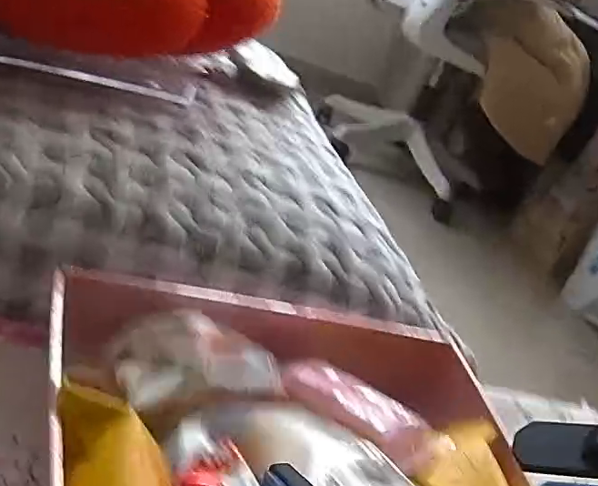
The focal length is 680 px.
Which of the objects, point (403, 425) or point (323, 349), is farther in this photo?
point (323, 349)

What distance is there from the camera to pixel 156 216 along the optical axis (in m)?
0.369

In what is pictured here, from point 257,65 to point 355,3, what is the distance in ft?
6.022

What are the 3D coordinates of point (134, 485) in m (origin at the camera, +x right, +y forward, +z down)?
(-0.056, 0.223, 0.086)

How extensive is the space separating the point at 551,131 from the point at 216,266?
1609 mm

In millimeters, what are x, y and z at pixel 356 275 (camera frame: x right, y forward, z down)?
(37, 429, 20)

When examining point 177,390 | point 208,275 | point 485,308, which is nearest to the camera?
point 177,390

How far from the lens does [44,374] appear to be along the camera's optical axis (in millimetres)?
315

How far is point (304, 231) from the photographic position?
0.423 meters

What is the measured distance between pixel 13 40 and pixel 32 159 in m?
0.117

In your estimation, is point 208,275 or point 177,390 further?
point 208,275

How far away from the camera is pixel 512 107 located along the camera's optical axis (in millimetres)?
1706

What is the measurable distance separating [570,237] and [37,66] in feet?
5.650

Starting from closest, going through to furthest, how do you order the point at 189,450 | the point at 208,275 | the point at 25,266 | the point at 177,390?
the point at 189,450, the point at 177,390, the point at 25,266, the point at 208,275

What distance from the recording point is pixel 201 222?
38.4 centimetres

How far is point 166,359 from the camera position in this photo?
0.287m

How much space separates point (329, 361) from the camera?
0.396m

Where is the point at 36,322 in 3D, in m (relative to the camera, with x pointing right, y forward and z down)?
(-0.139, 0.339, 0.042)

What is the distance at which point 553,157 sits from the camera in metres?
1.986

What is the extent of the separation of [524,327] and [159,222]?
1321mm

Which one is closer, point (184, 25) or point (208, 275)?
point (208, 275)

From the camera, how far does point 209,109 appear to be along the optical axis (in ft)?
1.716

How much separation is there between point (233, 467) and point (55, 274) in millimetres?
137
